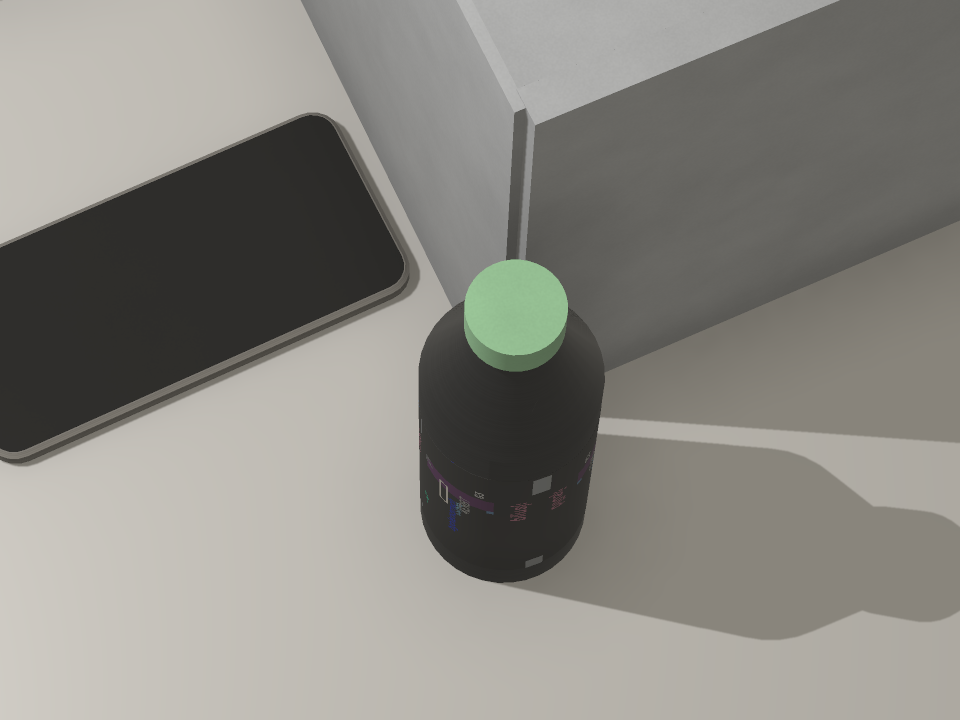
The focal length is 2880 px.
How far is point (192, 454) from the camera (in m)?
1.00
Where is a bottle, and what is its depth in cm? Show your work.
Position in the image: (508, 425)
Edge pixels: (419, 421), (598, 421)
Apparent span = 598 - 419 = 179 px
True span: about 5.6 cm
Depth = focal length * true span / apparent span = 2880 * 5.6 / 179 = 90.1 cm
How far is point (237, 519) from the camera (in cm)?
99.5
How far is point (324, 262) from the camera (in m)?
1.02
